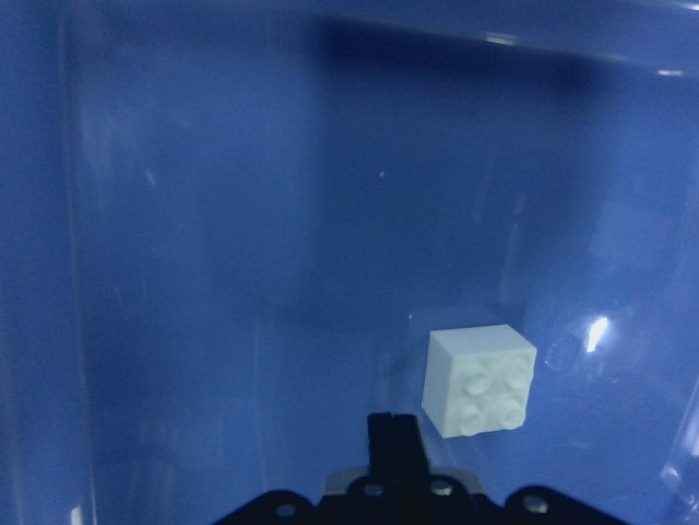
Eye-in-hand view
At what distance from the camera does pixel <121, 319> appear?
about 14.9cm

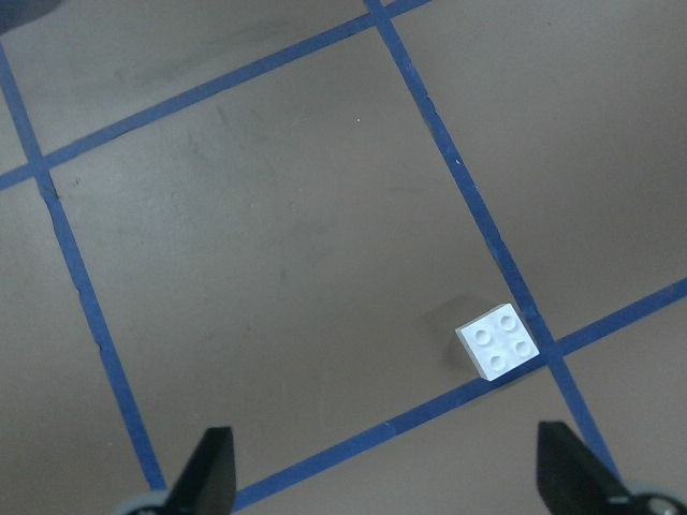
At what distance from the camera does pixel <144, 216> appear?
about 30.9cm

